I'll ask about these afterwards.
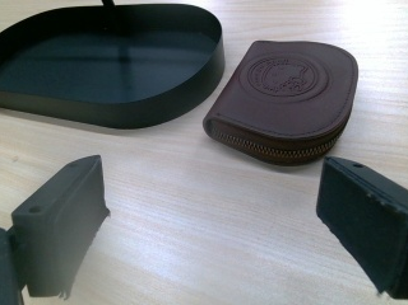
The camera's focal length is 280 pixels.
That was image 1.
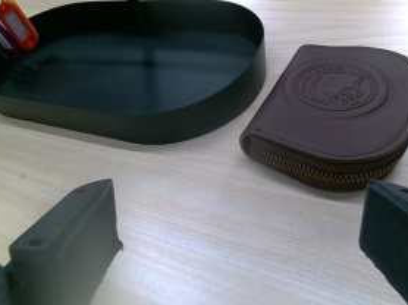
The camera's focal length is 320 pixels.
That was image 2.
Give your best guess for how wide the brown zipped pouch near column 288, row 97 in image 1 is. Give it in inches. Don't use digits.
Three inches

